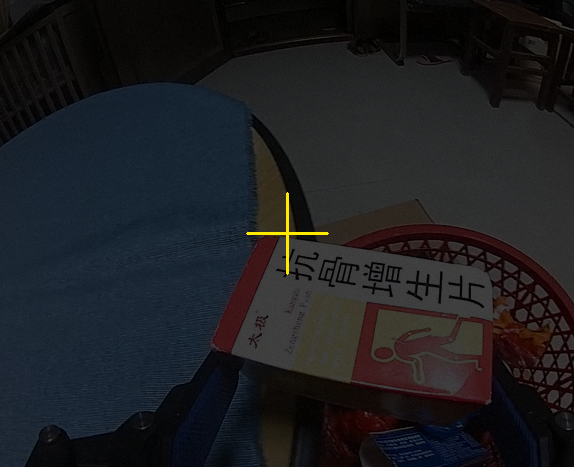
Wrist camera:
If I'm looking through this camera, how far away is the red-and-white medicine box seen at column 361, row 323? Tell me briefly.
The camera is 3.7 inches from the red-and-white medicine box seen at column 361, row 323.
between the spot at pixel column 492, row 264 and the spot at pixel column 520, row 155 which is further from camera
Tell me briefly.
That's the spot at pixel column 520, row 155.
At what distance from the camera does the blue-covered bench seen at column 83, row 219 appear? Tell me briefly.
Looks like 11.3 inches.
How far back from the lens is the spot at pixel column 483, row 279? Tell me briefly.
About 3.8 inches from the camera.
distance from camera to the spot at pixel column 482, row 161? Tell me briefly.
45.6 inches.
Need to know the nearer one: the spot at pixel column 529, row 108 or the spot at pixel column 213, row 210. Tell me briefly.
Looks like the spot at pixel column 213, row 210.
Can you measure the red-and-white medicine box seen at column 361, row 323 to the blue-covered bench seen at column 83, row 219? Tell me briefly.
About 11.4 inches, straight-line.
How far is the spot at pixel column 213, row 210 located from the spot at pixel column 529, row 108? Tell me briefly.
Around 71.9 inches.
